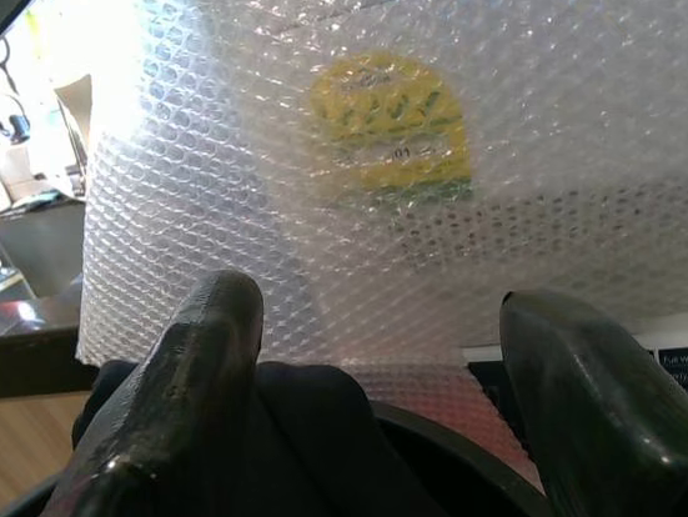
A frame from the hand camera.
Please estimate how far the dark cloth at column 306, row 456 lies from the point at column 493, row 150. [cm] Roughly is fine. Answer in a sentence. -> The distance of the dark cloth at column 306, row 456 from the point at column 493, row 150 is about 15 cm.
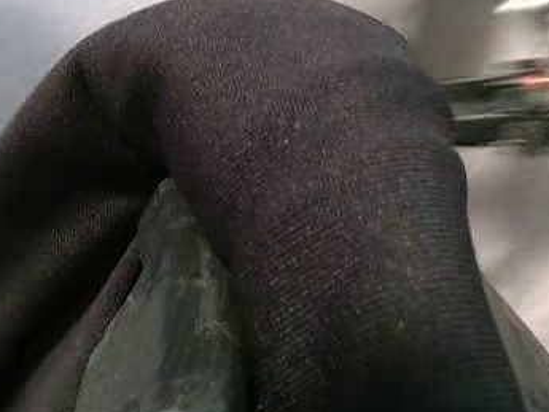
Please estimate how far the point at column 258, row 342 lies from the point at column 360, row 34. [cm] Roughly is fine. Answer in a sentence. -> The distance of the point at column 258, row 342 from the point at column 360, row 34 is about 4 cm.
